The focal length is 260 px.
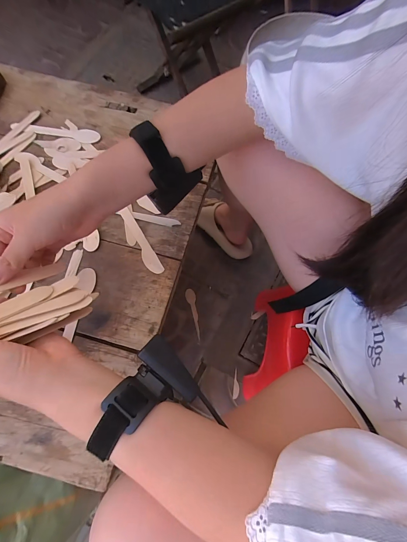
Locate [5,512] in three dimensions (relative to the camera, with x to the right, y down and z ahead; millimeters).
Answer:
(-283, 344, 371)

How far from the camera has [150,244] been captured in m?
0.39

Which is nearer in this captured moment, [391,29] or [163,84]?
[391,29]

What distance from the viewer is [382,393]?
9.25 inches

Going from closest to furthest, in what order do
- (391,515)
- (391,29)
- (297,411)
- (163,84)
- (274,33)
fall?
(391,515), (391,29), (297,411), (274,33), (163,84)

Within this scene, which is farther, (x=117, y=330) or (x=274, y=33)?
(x=274, y=33)

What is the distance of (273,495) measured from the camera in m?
0.18

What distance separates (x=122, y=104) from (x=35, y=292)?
1.307ft

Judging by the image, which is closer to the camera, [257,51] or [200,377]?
[257,51]

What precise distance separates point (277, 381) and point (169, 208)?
11.76 inches

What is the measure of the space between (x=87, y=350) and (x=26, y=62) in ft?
5.02

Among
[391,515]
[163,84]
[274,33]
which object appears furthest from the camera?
[163,84]

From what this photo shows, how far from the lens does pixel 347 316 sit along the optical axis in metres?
0.34

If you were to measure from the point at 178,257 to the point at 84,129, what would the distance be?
0.955 ft

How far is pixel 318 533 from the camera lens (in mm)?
158

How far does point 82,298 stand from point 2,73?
0.54 m

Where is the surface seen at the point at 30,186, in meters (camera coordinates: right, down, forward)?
(-0.275, -0.134, 0.413)

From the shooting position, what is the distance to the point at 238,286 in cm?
79.7

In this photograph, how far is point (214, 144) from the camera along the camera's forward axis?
273mm

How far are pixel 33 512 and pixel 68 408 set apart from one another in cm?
33.7

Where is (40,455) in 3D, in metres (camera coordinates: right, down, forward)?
(-0.192, 0.218, 0.307)

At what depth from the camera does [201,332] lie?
74.1 cm

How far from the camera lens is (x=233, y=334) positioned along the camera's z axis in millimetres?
748
